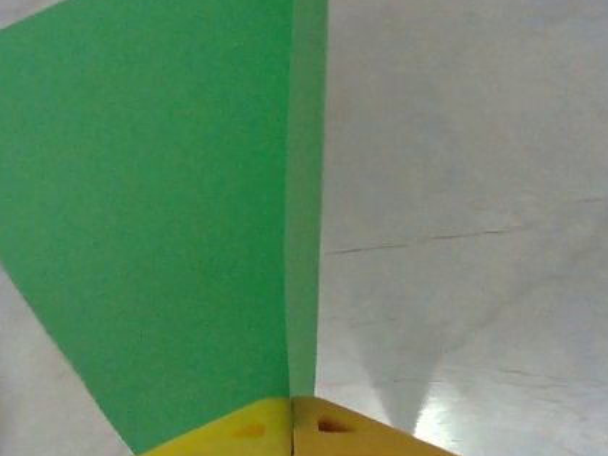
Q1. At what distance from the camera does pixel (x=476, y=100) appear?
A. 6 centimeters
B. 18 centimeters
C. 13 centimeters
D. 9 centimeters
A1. B

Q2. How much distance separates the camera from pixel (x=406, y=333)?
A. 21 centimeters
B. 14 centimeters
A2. A

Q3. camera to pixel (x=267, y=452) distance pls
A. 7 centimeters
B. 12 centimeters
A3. A

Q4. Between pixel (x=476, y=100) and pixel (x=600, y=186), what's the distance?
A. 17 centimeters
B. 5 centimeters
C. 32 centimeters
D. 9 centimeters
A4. B

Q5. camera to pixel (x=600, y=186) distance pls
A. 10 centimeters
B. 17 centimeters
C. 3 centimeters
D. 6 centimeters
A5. B

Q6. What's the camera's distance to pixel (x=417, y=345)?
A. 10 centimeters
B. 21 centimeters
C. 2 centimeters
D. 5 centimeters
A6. B

